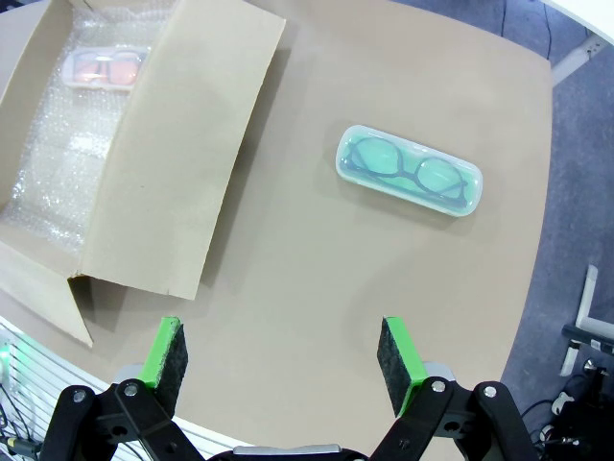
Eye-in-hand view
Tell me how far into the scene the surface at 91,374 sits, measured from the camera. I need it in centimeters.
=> 39.1 cm
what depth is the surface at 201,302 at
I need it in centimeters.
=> 38.2 cm
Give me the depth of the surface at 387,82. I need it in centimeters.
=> 37.8 cm
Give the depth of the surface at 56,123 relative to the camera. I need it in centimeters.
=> 40.0 cm
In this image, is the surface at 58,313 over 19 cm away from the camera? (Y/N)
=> Y
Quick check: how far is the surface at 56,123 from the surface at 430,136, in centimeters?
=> 52.0 cm
